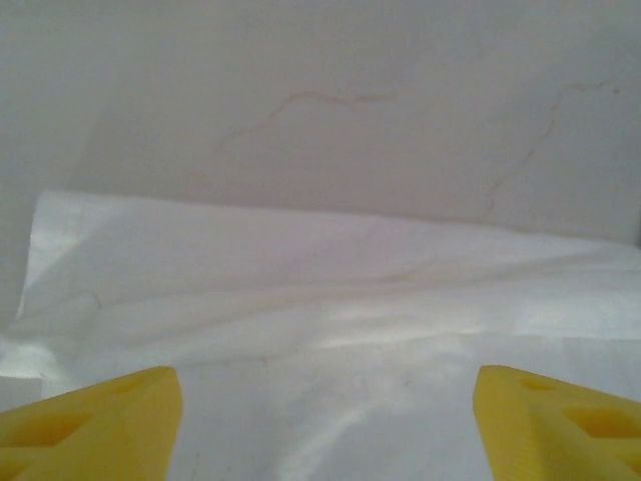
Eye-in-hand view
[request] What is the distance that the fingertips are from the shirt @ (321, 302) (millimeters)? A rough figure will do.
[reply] About 135 mm
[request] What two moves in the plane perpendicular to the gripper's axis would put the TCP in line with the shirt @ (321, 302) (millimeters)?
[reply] 2 mm to the left / 60 mm down
